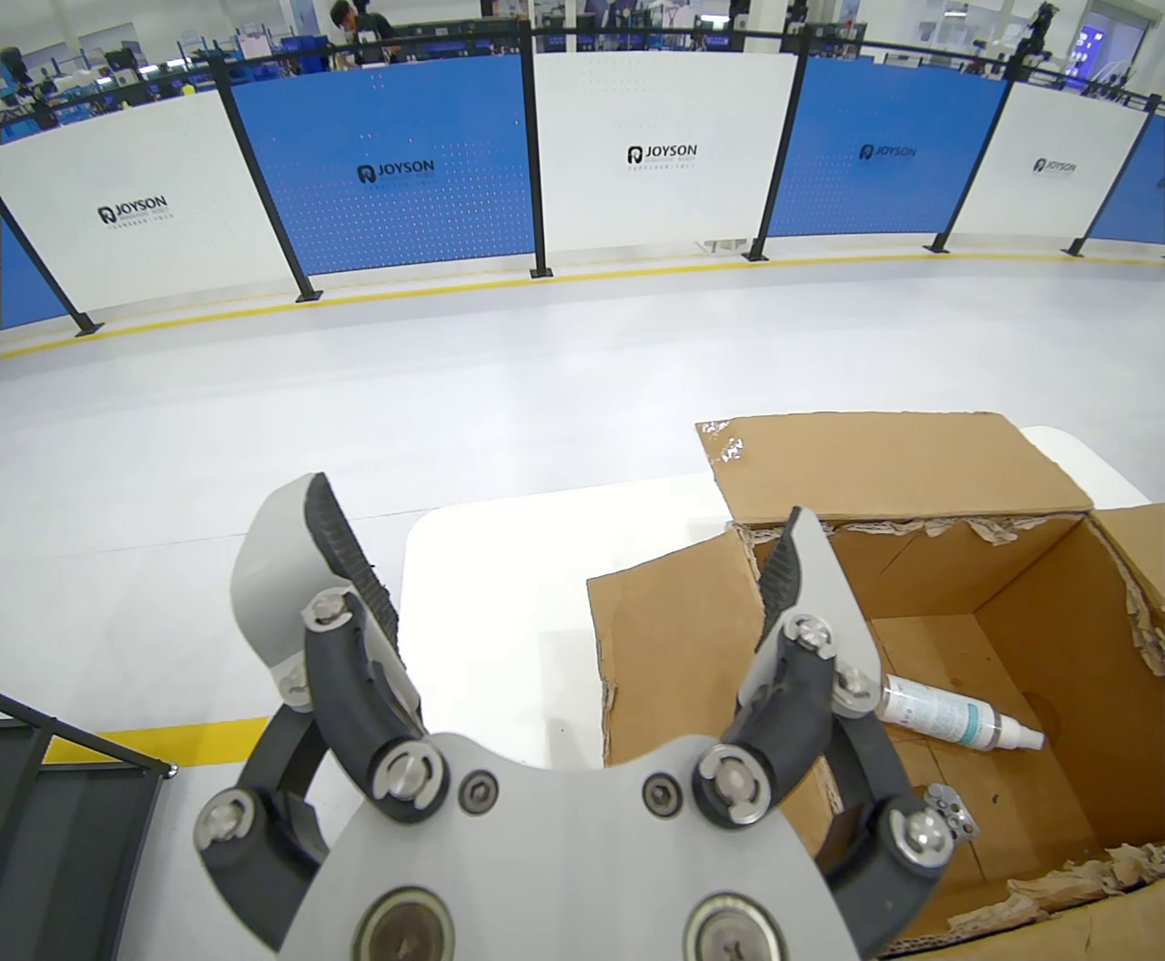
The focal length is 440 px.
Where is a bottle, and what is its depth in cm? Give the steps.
Position in the image: (955, 713)
Edge pixels: (956, 744), (969, 697)
Size in pixels = √((969 − 956)² + (744 − 697)²) = 49 px
Physical size ≈ 3.8 cm
Distance from the camera = focal length × physical size / size in pixels = 440 × 3.8 / 49 = 34.1 cm
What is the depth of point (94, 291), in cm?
233.7
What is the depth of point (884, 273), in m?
2.682
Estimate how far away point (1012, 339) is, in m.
2.132
